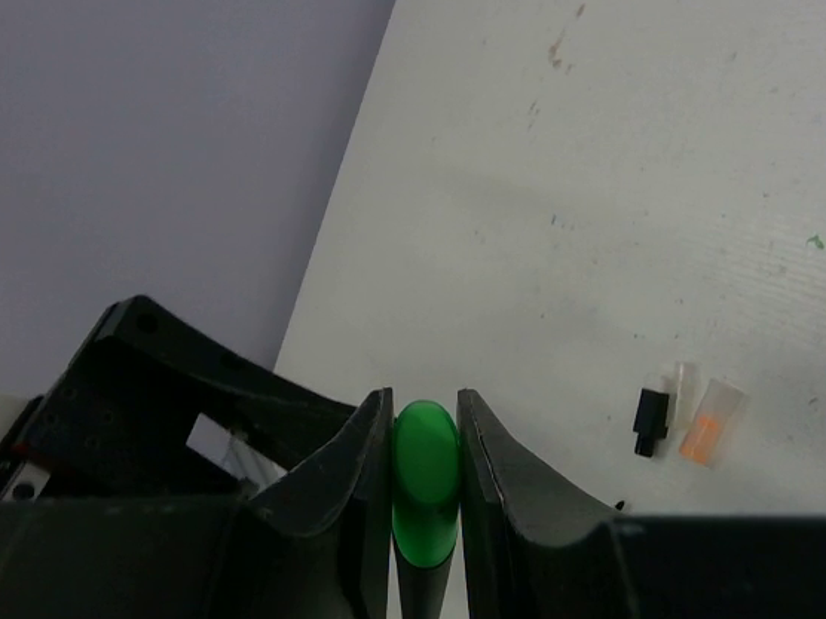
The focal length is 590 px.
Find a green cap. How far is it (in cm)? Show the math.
Location: (425, 449)
Edges: (426, 401), (426, 566)
Size in the image = 566 - 401 = 165 px
Actual size ≈ 3.8 cm
Depth = focal length × actual size / size in the image = 590 × 3.8 / 165 = 13.6 cm
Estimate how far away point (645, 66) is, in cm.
34.7
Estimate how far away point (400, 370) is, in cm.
49.4
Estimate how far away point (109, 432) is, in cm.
19.2
